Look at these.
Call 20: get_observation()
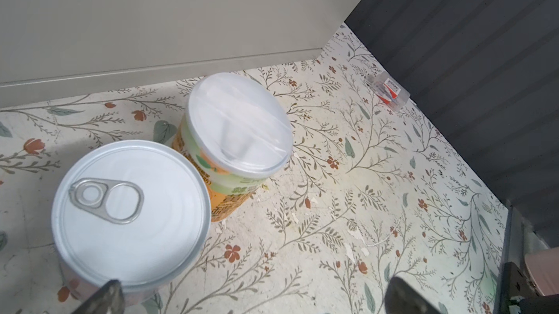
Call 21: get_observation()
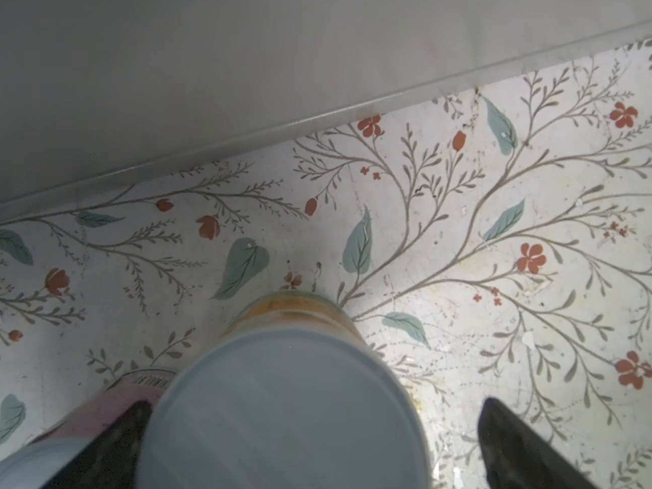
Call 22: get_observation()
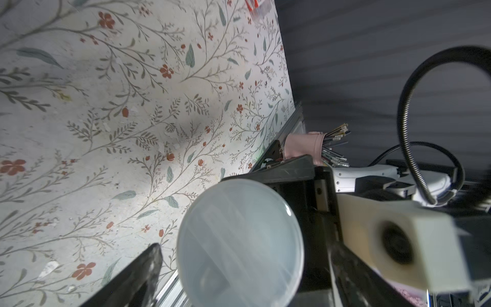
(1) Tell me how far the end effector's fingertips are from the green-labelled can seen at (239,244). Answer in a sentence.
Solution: It measures 0.5cm.
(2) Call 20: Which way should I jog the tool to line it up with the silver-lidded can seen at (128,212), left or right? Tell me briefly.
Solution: left
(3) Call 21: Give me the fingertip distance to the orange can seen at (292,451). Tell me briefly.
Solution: Close to 1.2cm.
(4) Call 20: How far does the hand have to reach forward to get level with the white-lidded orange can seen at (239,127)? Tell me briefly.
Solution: 9.0cm along the approach axis.
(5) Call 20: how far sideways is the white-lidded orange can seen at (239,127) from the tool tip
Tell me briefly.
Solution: Roughly 0.7cm to the left.
